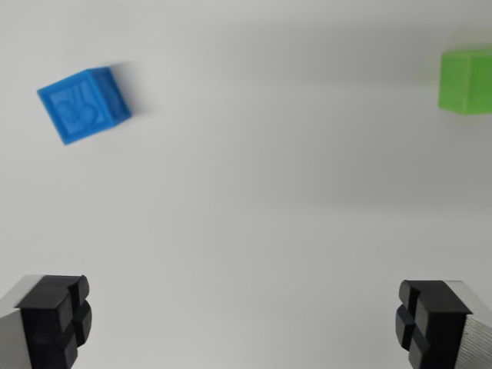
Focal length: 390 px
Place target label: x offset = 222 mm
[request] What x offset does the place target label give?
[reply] The label gives an x offset of 222 mm.
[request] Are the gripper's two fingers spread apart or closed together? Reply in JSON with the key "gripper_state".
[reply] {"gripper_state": "spread apart"}
[request] Measure the green cube seen at 468,81 to the blue cube seen at 83,104, straight line. [cm]
[reply] about 34.5 cm
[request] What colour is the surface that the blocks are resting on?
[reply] Pale grey
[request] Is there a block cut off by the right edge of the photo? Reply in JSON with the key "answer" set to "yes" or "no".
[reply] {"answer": "yes"}
